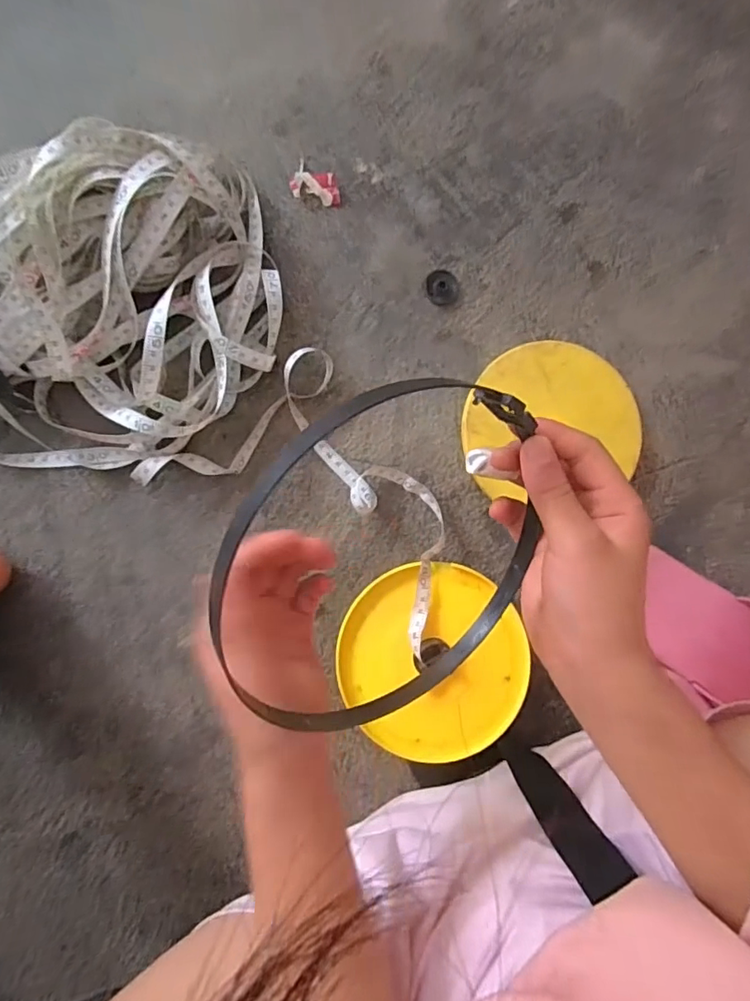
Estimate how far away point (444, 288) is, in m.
0.422
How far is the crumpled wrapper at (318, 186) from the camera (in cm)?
41.6
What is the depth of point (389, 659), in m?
0.383
